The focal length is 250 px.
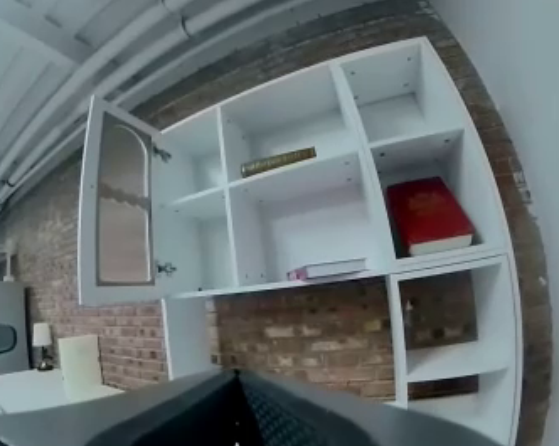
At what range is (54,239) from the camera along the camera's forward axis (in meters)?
1.61

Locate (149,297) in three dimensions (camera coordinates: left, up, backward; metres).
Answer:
(0.405, -0.230, -0.707)

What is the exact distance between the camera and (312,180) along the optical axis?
0.82m

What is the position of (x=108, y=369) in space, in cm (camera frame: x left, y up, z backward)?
(102.9, -89.6, -119.2)

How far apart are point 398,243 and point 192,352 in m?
0.82

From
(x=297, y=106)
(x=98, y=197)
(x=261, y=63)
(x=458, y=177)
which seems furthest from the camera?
(x=261, y=63)

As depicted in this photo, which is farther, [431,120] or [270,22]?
[270,22]

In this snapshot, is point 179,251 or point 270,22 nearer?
point 179,251

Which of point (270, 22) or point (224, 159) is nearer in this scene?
point (224, 159)

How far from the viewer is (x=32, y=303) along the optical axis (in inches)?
64.05

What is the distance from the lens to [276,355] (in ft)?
3.05

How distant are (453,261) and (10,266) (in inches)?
141.98

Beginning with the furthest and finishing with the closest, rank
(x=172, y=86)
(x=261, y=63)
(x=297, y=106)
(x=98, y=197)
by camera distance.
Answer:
(x=172, y=86)
(x=261, y=63)
(x=297, y=106)
(x=98, y=197)

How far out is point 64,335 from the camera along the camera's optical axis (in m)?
1.39

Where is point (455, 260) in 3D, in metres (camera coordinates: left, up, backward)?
(-0.417, -0.079, -0.551)

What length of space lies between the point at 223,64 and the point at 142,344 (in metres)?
1.63

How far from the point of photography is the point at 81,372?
1085 mm

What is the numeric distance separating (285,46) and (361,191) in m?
0.90

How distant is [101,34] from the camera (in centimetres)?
125.0

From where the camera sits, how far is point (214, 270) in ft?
3.28

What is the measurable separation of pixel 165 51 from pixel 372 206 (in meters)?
1.30

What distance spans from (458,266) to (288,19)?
144.2 centimetres

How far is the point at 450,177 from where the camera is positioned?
0.74 metres
